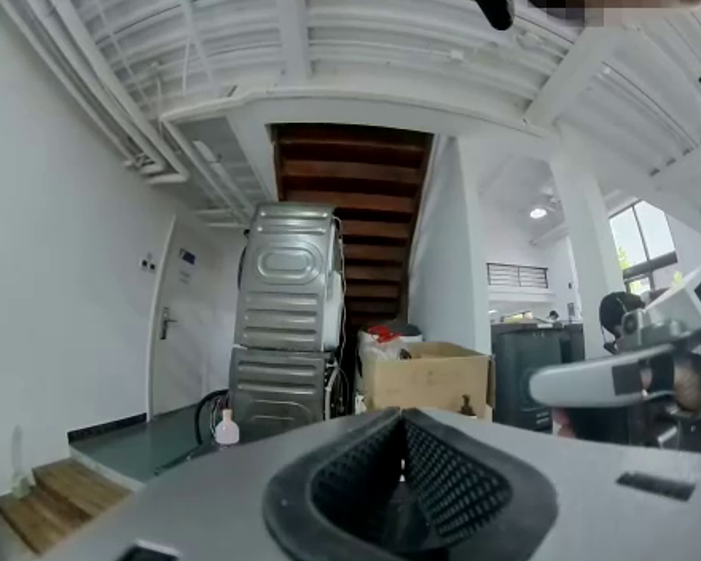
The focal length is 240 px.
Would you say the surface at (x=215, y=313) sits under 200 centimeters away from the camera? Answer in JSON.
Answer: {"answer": false}
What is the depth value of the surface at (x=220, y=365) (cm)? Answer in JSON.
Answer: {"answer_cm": 336}
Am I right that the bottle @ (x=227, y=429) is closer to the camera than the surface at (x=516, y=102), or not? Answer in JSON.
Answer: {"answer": true}
